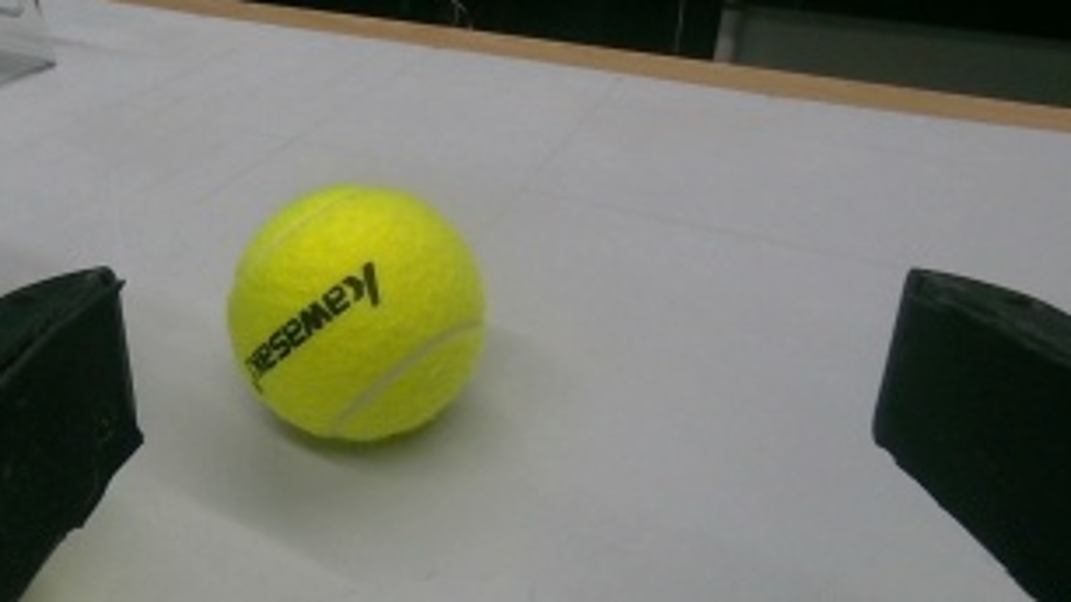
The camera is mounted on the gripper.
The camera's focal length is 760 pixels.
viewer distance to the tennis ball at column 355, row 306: 16.8 cm.
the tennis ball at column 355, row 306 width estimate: 6.1 cm.
